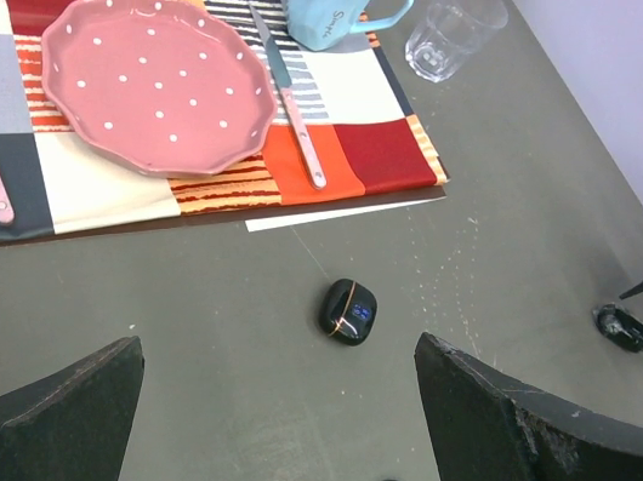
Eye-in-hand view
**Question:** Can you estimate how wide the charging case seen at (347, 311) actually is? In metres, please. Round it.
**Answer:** 0.05 m

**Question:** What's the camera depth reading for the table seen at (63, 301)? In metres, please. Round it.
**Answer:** 0.32 m

